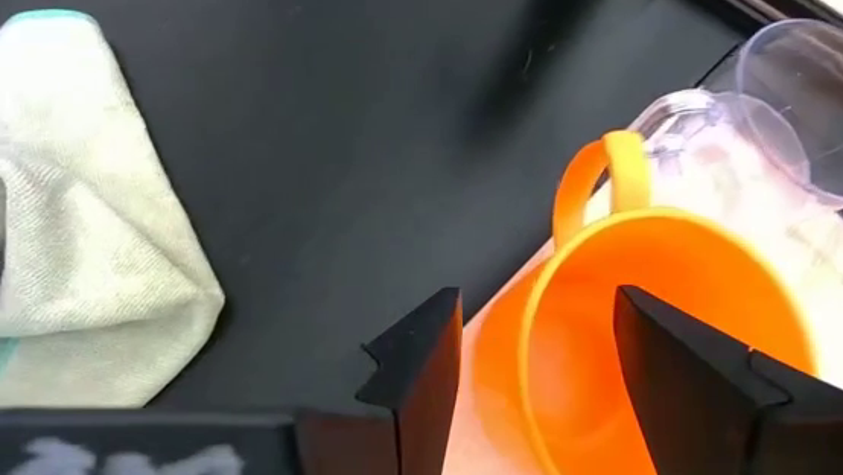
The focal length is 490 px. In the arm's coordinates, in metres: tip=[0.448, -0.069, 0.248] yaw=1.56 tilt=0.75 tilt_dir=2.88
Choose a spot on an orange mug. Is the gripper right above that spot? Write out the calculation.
Orange mug: pixel (700, 273)
Going straight down, the gripper lands at: (425, 375)
Offset right in the picture: about 0.064 m
Offset up in the picture: about 0.019 m
Picture right, in the arm's axes = (cos(yaw), sin(yaw)) = (cos(1.56), sin(1.56)) = (0.011, 1.000)
Picture up, in the arm's axes = (-sin(yaw), cos(yaw)) = (-1.000, 0.011)
Move = offset right * picture right + offset up * picture up = 0.064 * (0.011, 1.000) + 0.019 * (-1.000, 0.011) = (-0.018, 0.064) m
Target = tip + move = (0.448, -0.069) + (-0.018, 0.064) = (0.430, -0.005) m
Distance to move = sqrt((-0.018)^2 + 0.064^2) = 0.066 m
Lined up (within 0.02 m)? 0.066 >= 0.02, so no
